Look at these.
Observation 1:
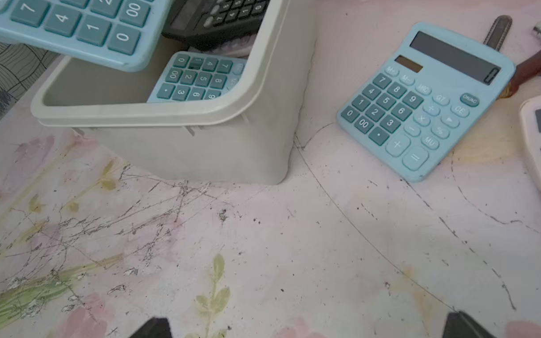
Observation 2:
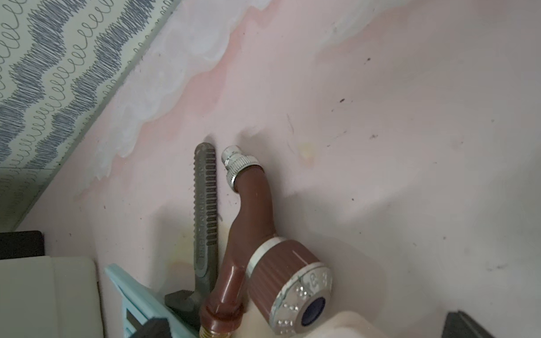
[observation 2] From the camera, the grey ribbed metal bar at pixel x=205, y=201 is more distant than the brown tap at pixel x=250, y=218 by 56 millimeters.
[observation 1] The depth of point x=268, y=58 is 215 millimeters.
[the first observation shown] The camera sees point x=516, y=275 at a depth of 213 millimeters.
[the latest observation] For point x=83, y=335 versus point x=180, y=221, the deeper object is point x=83, y=335.
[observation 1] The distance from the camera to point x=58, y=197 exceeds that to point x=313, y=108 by 77 millimeters.
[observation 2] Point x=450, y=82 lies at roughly 123 millimeters from the camera.
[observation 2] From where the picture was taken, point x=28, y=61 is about 354 millimeters away.
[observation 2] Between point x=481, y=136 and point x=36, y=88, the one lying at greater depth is point x=36, y=88.
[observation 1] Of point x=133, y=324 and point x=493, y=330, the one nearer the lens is point x=493, y=330.
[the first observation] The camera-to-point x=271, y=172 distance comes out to 295 millimeters.
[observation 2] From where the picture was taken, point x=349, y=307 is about 151 millimeters away.
